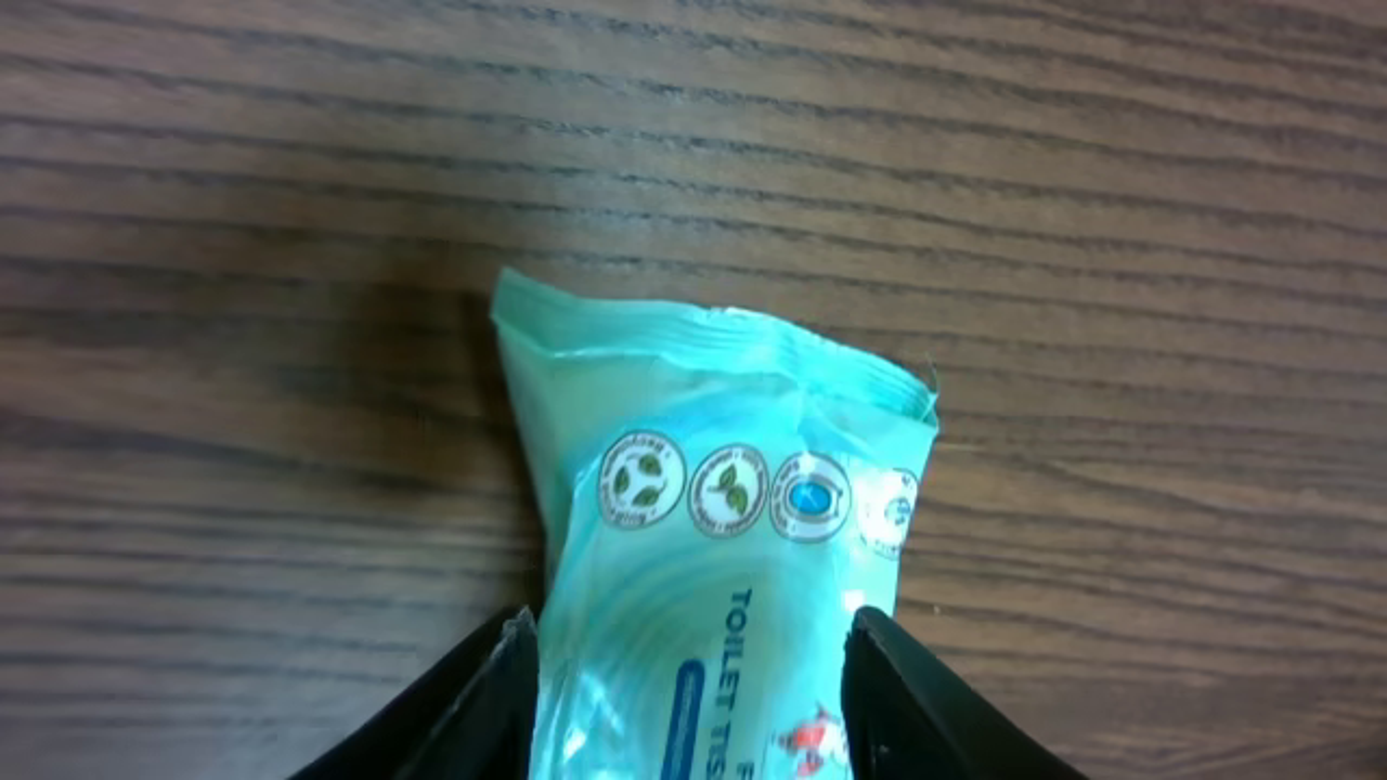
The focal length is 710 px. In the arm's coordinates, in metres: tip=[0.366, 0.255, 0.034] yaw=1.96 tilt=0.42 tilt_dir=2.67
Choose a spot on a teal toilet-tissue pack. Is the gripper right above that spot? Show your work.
Teal toilet-tissue pack: pixel (727, 566)
Where the gripper would land: (663, 610)
Offset right in the picture: about 0.010 m
Offset up in the picture: about 0.006 m
Picture right, in the arm's axes = (cos(yaw), sin(yaw)) = (cos(1.96), sin(1.96)) = (-0.379, 0.925)
Picture up, in the arm's axes = (-sin(yaw), cos(yaw)) = (-0.925, -0.379)
Move = offset right * picture right + offset up * picture up = 0.010 * (-0.379, 0.925) + 0.006 * (-0.925, -0.379) = (-0.009, 0.007) m
New position = tip + move = (0.366, 0.255) + (-0.009, 0.007) = (0.357, 0.262) m
Distance to move = sqrt((-0.009)^2 + 0.007^2) = 0.011 m
Lined up (within 0.02 m)? 0.011 < 0.02, so yes
